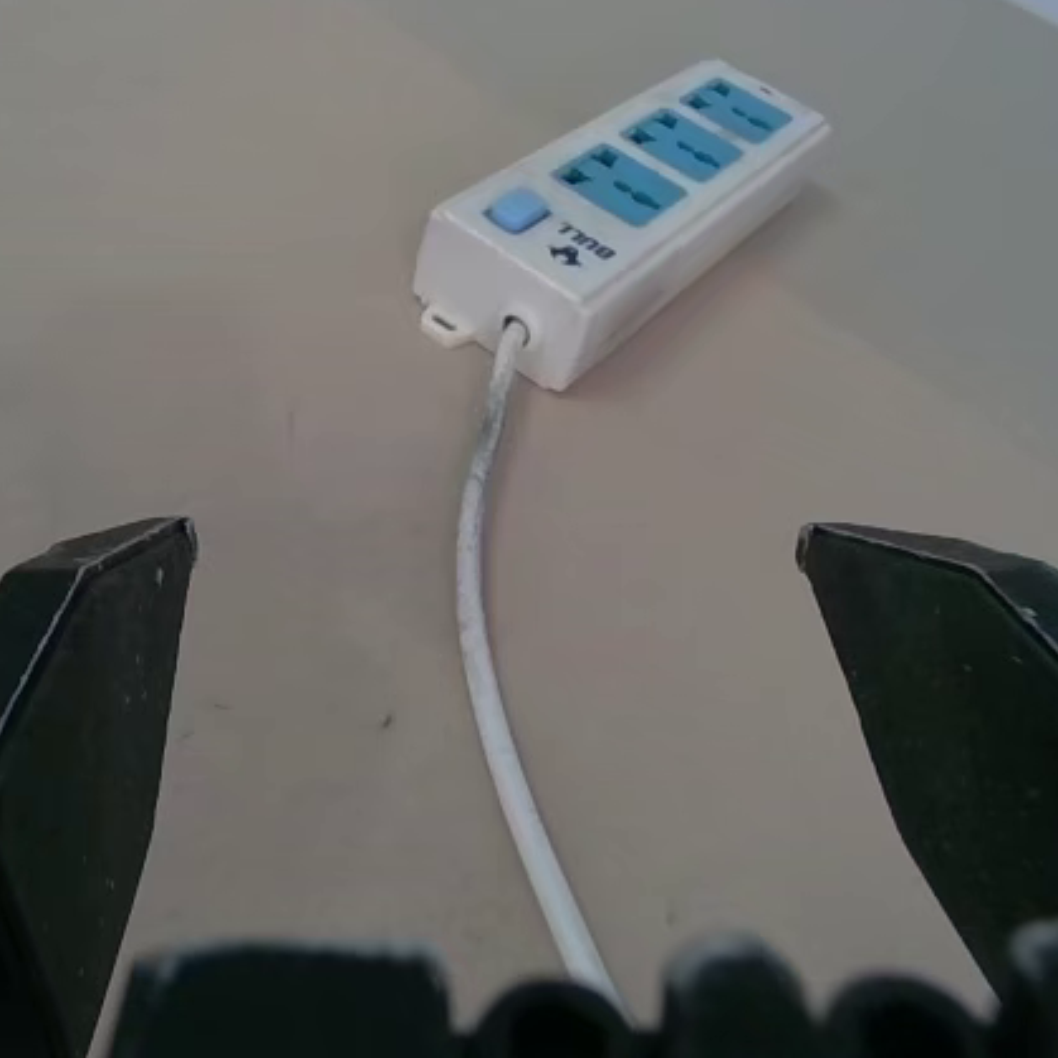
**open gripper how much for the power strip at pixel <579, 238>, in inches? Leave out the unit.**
2.3

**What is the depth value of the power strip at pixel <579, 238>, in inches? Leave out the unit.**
10.8

